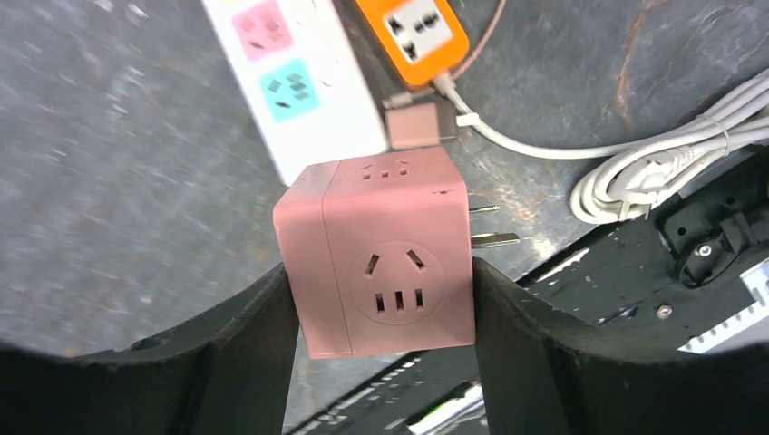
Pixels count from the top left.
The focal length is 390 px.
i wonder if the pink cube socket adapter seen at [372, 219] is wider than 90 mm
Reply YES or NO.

NO

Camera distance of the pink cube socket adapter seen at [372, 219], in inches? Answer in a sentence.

In camera coordinates, the pink cube socket adapter seen at [372, 219] has a depth of 5 in.

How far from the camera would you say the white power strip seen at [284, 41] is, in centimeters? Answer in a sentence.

Seen from the camera, the white power strip seen at [284, 41] lies at a depth of 26 cm.

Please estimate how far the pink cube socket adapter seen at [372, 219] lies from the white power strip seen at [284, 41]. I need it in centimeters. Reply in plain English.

Straight-line distance, the pink cube socket adapter seen at [372, 219] to the white power strip seen at [284, 41]: 19 cm.

